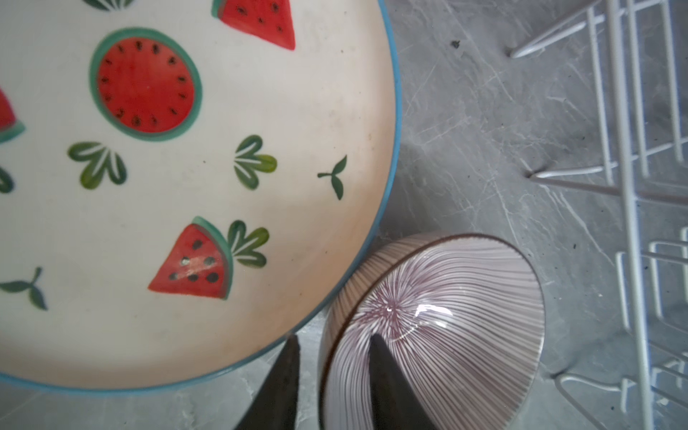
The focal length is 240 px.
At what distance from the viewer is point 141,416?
148mm

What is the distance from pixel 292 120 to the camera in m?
0.109

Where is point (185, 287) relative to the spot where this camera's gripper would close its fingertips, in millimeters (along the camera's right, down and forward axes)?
(-66, -19, 13)

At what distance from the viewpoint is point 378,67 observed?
104 millimetres

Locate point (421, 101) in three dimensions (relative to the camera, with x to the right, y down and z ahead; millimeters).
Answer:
(53, -63, 149)

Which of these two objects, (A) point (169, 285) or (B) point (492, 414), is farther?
(B) point (492, 414)

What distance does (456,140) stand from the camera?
15.5cm

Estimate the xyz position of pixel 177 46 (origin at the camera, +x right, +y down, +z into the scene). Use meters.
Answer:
(-0.065, -0.063, 0.099)

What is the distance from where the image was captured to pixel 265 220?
111mm

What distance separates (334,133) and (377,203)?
0.037m

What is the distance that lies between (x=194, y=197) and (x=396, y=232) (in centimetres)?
11.5

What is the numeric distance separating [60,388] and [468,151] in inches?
8.82

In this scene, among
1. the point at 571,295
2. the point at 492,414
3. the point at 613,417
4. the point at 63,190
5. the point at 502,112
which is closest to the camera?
the point at 63,190

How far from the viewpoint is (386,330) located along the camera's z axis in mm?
156

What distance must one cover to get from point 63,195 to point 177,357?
3.03 inches

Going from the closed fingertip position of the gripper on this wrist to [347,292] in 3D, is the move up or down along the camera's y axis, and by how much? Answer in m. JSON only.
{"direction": "up", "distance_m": 0.018}

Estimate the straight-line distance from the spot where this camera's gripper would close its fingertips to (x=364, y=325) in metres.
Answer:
0.058

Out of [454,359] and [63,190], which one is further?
[454,359]

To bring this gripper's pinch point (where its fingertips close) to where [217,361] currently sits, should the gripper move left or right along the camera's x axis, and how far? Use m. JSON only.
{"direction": "left", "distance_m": 0.049}

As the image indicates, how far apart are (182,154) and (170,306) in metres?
0.063

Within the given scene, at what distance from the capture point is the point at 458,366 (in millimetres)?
148

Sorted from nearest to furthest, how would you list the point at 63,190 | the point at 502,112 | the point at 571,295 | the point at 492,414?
the point at 63,190
the point at 492,414
the point at 502,112
the point at 571,295

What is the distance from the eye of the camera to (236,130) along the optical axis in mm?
106

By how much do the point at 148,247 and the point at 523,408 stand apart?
275mm

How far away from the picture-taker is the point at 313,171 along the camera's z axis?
11.2cm

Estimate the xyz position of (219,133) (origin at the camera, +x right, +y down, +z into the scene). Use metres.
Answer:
(-0.050, -0.031, 0.105)

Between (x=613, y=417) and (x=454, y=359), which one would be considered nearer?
(x=454, y=359)
